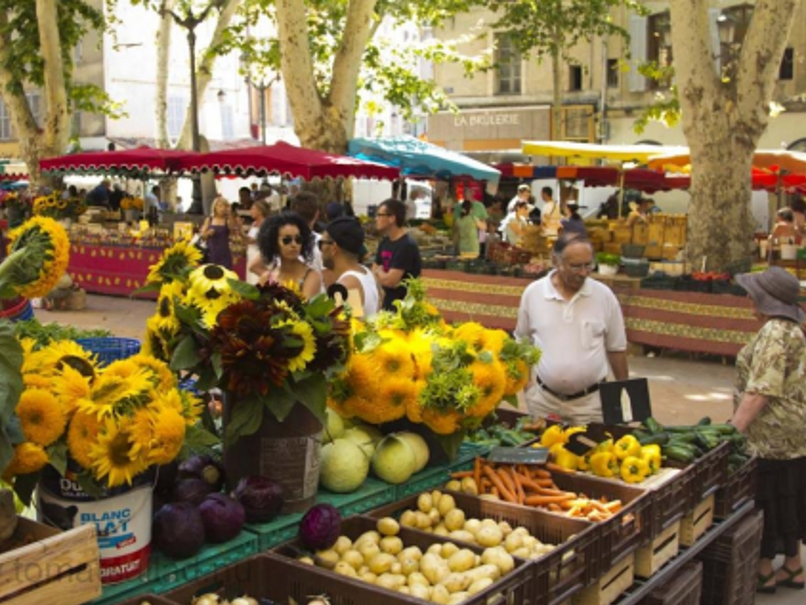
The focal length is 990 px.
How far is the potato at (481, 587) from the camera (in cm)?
283.3
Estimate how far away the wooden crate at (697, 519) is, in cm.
411.7
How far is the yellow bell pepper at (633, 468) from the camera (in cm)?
397.5
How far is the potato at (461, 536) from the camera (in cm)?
332.2
